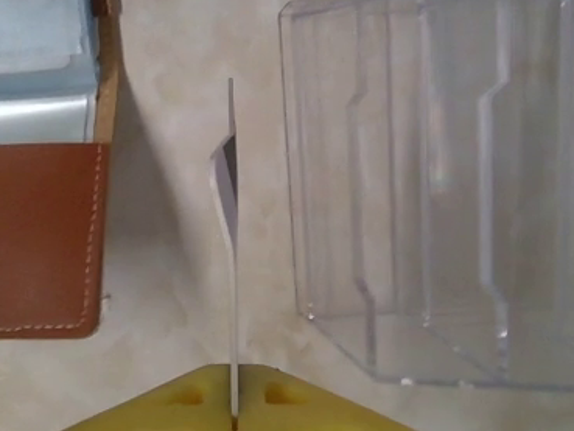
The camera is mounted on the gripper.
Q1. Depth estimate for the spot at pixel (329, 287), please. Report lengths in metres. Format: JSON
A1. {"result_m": 0.214}

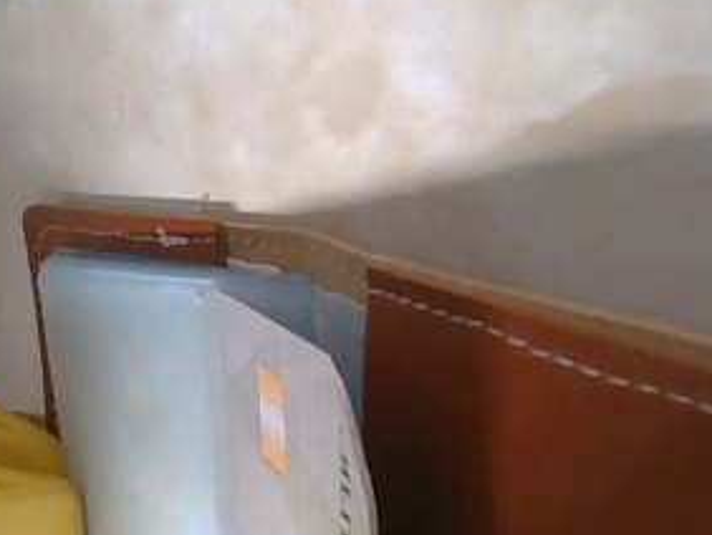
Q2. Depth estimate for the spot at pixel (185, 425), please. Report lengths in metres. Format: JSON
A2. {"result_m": 0.139}

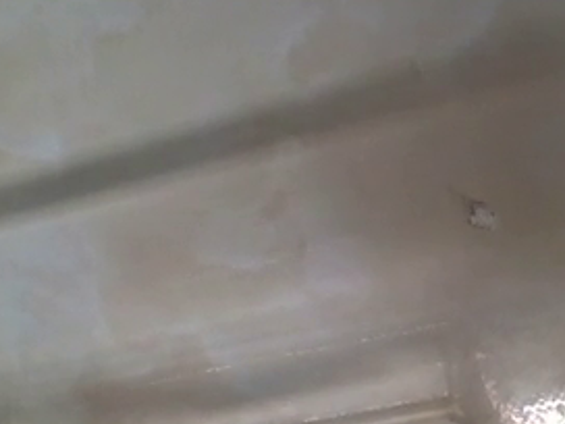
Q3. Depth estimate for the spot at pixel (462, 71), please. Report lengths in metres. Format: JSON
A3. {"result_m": 0.122}

